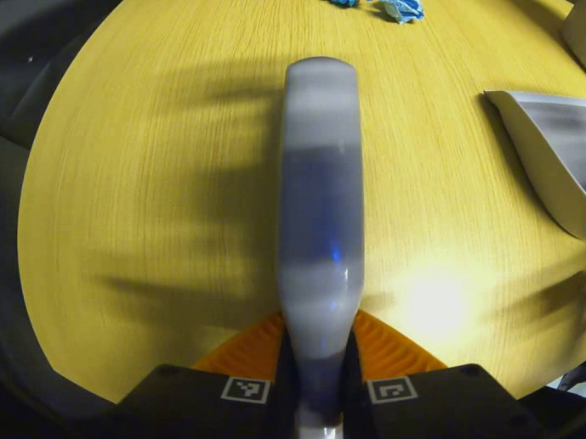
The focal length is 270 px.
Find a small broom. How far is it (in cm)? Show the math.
Location: (321, 200)
Opposite edges: (277, 273), (363, 273)
Size in the image = 363 - 277 = 86 px
Real size ≈ 3.4 cm
Depth = focal length · real size / size in the image = 270 · 3.4 / 86 = 10.7 cm
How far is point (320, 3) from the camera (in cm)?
21.7
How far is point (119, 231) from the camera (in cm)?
15.4
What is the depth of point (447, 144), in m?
0.170
